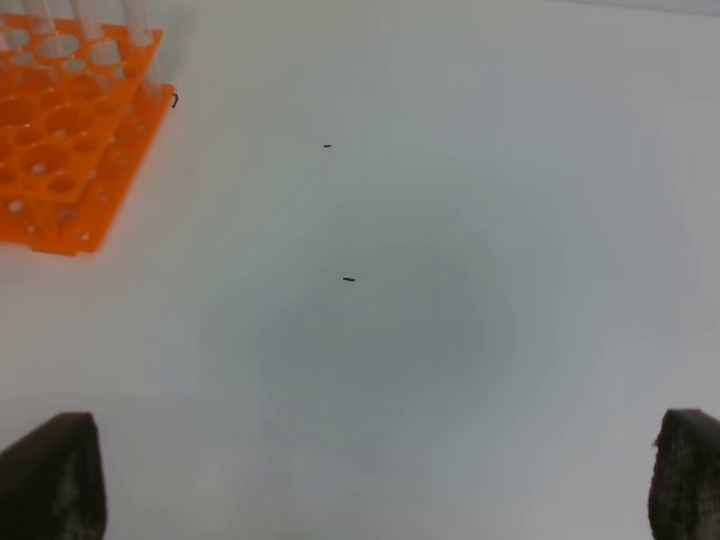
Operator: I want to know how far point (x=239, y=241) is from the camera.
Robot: Roughly 480 mm.
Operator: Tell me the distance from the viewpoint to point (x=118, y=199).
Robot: Roughly 488 mm.
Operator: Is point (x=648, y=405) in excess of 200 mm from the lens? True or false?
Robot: True.
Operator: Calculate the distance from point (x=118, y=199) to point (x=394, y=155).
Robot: Roughly 193 mm.
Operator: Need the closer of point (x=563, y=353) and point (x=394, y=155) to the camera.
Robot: Point (x=563, y=353).
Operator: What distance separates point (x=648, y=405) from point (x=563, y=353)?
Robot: Roughly 52 mm.
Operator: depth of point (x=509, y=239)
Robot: Roughly 485 mm.
